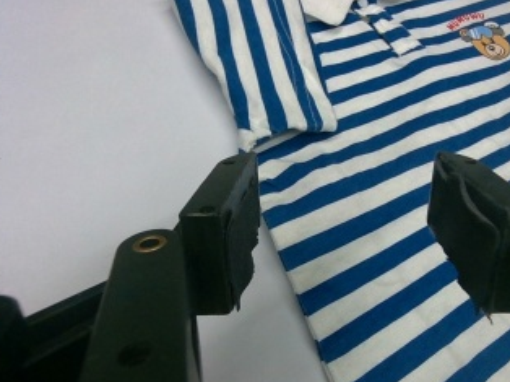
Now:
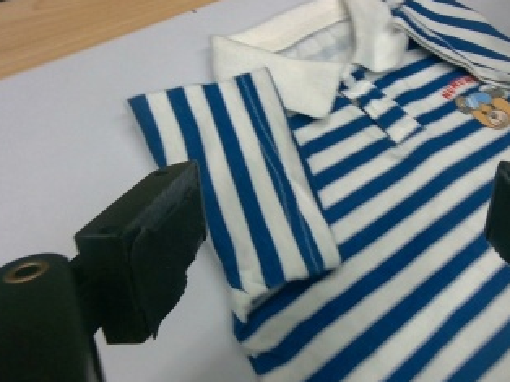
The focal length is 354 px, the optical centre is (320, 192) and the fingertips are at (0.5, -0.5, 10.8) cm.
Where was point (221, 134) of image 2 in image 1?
[245, 21]
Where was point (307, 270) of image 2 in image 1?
[307, 124]
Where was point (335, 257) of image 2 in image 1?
[333, 124]
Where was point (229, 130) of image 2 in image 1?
[253, 20]
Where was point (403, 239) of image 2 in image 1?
[394, 123]
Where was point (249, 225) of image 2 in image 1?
[261, 89]
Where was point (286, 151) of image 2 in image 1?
[300, 43]
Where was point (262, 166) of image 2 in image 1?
[277, 50]
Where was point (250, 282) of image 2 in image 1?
[258, 126]
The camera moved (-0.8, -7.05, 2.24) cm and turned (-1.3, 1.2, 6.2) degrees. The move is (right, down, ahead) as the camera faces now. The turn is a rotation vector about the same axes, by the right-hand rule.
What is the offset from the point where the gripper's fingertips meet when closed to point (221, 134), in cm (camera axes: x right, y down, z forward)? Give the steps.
In image 1: (245, 21)
Lens distortion: small
With the camera's turn undone = (245, 21) rotated by (1.3, -1.2, -6.2) degrees = (218, 20)
Parallax in y = 20 − 134 = -114 px
Pixels from centre = 20 − 192 = -172 px
Depth = (focal length × move down − pixels from centre × move ahead) ÷ parallax = (354 × (-7.05) − (-172) × 2.24) ÷ (-114) = (-2495.7 − (-385.28)) ÷ (-114) = -2110.42 ÷ (-114) = 18.5 cm
Right of the camera = (x − centre x) × depth ÷ focal length = (221 − 320) × 18.5 ÷ 354 = -5.2 cm
Down from the camera = (y − centre y) × depth ÷ focal length = (134 − 192) × 18.5 ÷ 354 = -3.0 cm
Offset = (right, down, depth) − fingertips = (-5.2, -3.0, 18.5) − (0.5, -0.5, 10.8) = (-5.7, -2.5, 7.7) cm
Is that point where the fingertips would close? no
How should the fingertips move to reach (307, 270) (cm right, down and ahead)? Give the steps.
In image 1: (307, 124)
Lens distortion: small
With the camera's turn undone = (307, 124) rotated by (1.3, -1.2, -6.2) degrees = (292, 118)
Parallax in y = 118 − 270 = -152 px
Pixels from centre = 118 − 192 = -74 px
Depth = (focal length × move down − pixels from centre × move ahead) ÷ parallax = (354 × (-7.05) − (-74) × 2.24) ÷ (-152) = (-2495.7 − (-165.76)) ÷ (-152) = -2329.94 ÷ (-152) = 15.3 cm
Right of the camera = (x − centre x) × depth ÷ focal length = (307 − 320) × 15.3 ÷ 354 = -0.6 cm
Down from the camera = (y − centre y) × depth ÷ focal length = (270 − 192) × 15.3 ÷ 354 = 3.4 cm
Offset = (right, down, depth) − fingertips = (-0.6, 3.4, 15.3) − (0.5, -0.5, 10.8) = (-1.1, 3.9, 4.5) cm
Is that point where the fingertips would close? no
